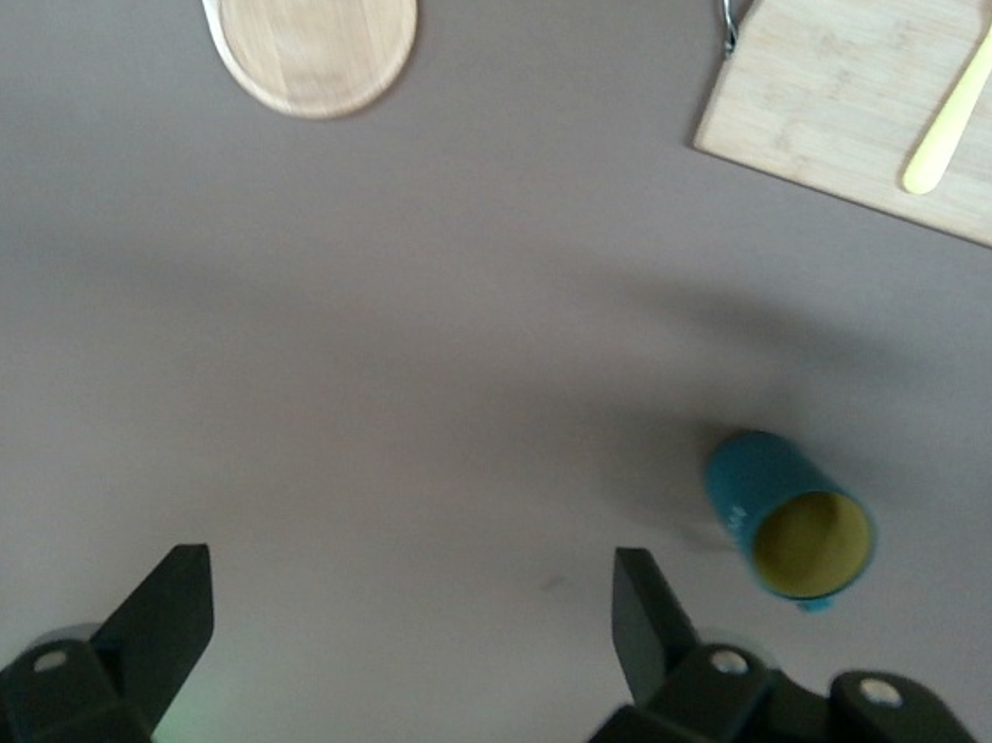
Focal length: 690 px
The lateral shift required before the jaws line up with the cup is 26 cm to the right.
Seen from the camera, the cup lies at a depth of 46 cm.
